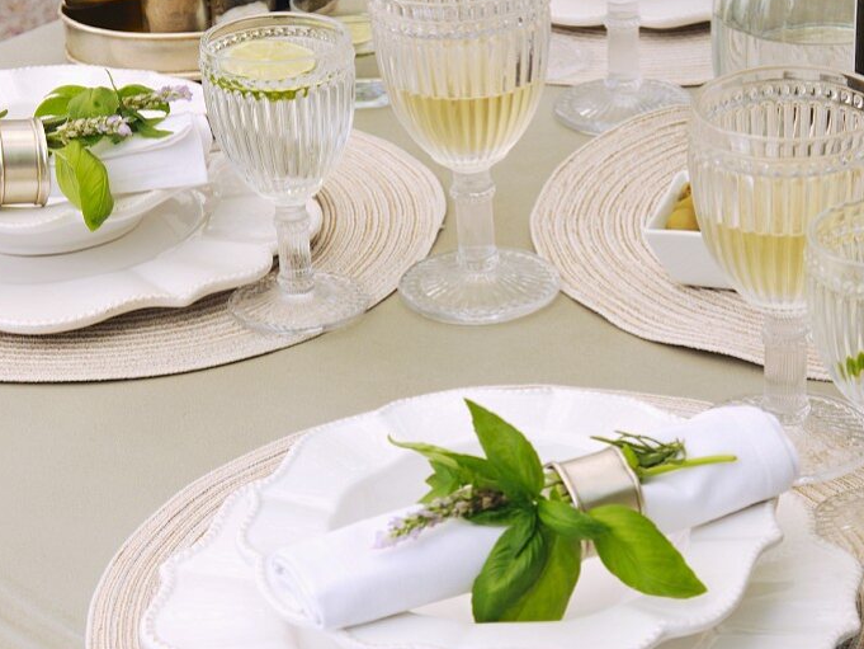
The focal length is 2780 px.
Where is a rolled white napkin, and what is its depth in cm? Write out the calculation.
Location: (462, 548)
Edge pixels: (273, 598), (792, 447)
Size in the image = √((792 - 273)² + (598 - 447)²) = 541 px
Actual size ≈ 21.4 cm
Distance = focal length · actual size / size in the image = 2780 · 21.4 / 541 = 110.0 cm
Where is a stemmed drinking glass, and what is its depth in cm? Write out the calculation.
Location: (772, 216)
Edge pixels: (777, 69), (805, 479)
Size in the image = √((805 - 777)² + (479 - 69)²) = 411 px
Actual size ≈ 18.4 cm
Distance = focal length · actual size / size in the image = 2780 · 18.4 / 411 = 124.5 cm
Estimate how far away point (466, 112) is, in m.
1.376
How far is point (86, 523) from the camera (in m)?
1.238
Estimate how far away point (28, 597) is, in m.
1.190
